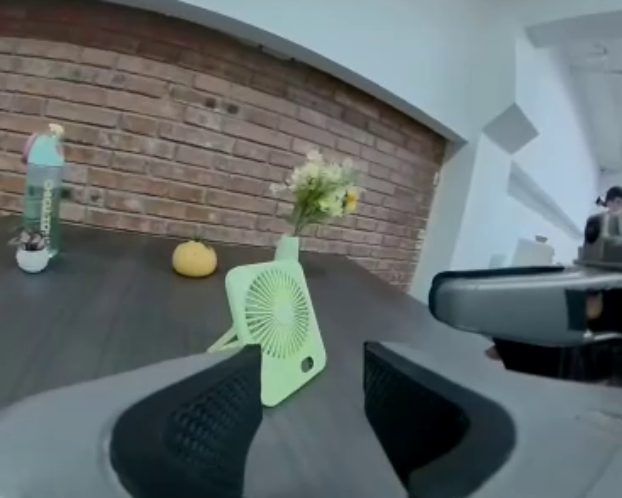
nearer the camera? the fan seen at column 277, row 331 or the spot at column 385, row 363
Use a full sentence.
Of the fan seen at column 277, row 331 and the spot at column 385, row 363, the one in front from the camera's view is the spot at column 385, row 363.
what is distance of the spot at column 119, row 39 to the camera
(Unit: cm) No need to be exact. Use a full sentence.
The spot at column 119, row 39 is at a depth of 51 cm.
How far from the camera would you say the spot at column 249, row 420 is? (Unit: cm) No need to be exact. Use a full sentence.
The depth of the spot at column 249, row 420 is 11 cm.
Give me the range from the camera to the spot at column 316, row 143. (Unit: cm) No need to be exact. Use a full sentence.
From the lens, the spot at column 316, row 143 is about 89 cm away.
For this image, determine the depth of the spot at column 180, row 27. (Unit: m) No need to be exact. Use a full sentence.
Seen from the camera, the spot at column 180, row 27 lies at a depth of 0.57 m.
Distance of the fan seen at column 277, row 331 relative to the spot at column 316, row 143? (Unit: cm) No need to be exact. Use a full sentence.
distance from the spot at column 316, row 143 to the fan seen at column 277, row 331 is roughly 76 cm
